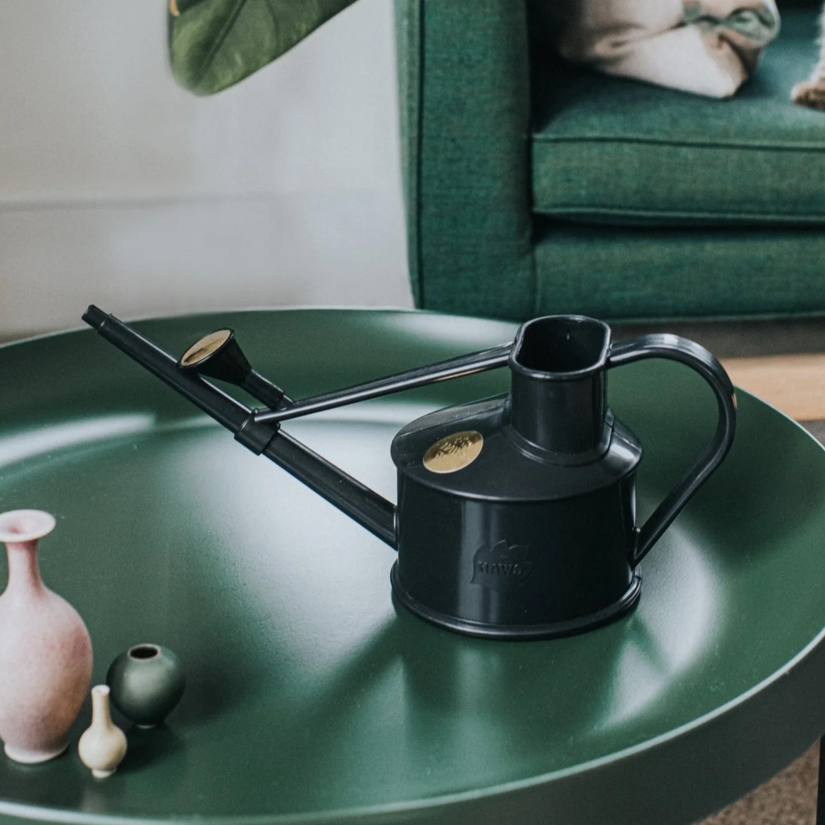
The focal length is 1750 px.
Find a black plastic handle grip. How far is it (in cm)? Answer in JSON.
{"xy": [719, 437], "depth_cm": 91.3}
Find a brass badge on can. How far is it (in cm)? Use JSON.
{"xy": [454, 451], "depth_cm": 91.6}
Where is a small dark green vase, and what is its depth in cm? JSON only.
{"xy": [146, 683], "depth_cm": 82.6}
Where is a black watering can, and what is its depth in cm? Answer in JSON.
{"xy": [484, 469], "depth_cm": 89.7}
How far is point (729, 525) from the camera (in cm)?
104.4
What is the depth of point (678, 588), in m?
0.97
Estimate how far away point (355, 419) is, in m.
1.22
